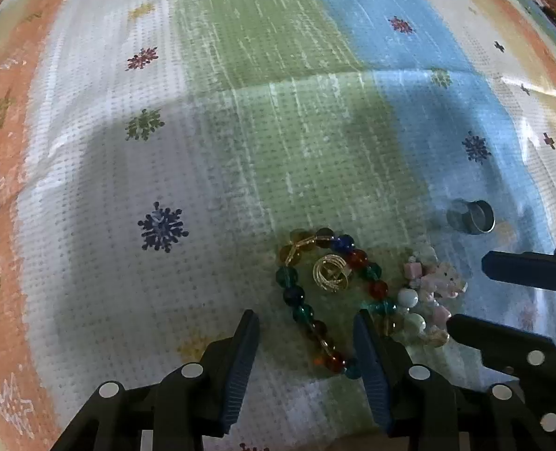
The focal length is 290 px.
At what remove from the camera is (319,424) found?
0.11m

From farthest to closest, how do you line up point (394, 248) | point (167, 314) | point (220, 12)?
point (220, 12), point (394, 248), point (167, 314)

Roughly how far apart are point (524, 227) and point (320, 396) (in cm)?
17.3

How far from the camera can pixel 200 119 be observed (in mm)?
136

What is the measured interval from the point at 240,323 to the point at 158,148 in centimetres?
9.2

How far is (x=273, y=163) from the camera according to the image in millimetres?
136

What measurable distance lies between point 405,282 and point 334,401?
6.8 centimetres

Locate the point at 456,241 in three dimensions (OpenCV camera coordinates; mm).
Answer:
(99, 7, 137)

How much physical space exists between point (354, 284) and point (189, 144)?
0.10 m

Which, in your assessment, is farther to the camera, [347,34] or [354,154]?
[347,34]

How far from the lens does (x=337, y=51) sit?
0.16m

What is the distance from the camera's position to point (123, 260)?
11.7cm

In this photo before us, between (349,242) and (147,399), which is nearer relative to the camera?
(147,399)

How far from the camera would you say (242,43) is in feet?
0.50

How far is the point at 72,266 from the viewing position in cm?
11.2

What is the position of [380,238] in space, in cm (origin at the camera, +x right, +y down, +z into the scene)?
(5.0, 0.6, 13.4)

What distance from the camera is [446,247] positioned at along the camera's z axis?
0.14 m

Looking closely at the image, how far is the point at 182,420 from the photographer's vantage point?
5.6 centimetres

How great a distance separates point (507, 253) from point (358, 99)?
0.12m

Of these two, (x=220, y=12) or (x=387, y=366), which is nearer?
(x=387, y=366)

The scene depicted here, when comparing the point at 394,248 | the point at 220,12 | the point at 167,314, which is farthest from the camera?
the point at 220,12

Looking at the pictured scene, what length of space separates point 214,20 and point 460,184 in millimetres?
191

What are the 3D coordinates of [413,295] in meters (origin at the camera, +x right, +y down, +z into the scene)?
(0.067, 0.034, 0.127)
